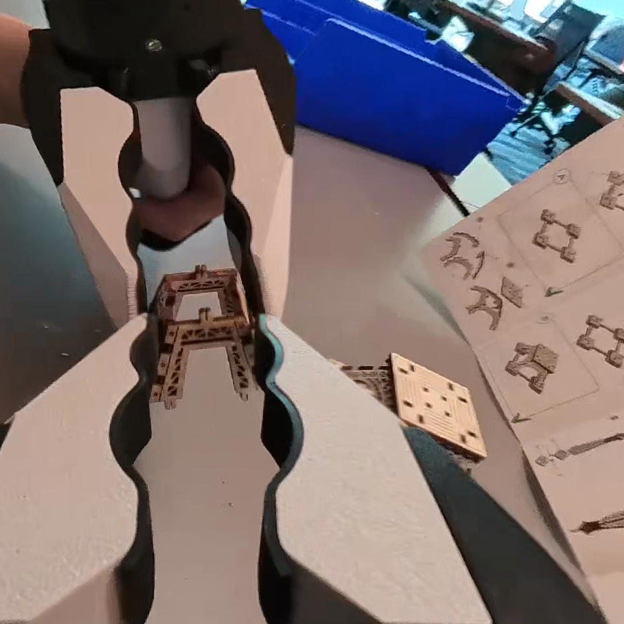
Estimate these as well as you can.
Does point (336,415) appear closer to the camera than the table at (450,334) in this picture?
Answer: Yes
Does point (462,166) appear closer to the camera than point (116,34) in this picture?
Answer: No
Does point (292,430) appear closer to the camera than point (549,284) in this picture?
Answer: Yes
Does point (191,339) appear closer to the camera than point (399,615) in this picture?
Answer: No
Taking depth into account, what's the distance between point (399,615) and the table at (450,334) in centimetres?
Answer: 36.4
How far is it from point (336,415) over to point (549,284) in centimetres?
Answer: 34.2
